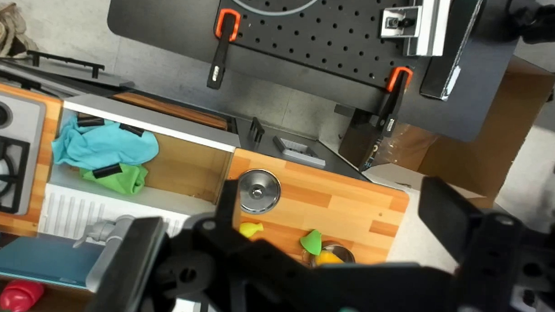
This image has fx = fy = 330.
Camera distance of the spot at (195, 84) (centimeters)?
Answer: 117.8 centimeters
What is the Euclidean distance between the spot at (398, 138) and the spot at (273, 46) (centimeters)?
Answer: 96.9 centimeters
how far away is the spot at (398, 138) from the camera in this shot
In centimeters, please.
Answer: 131.1 centimeters
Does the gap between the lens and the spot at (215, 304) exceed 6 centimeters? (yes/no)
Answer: Yes
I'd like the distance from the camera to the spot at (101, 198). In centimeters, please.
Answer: 64.0 centimeters
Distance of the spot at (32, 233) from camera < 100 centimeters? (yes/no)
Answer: Yes
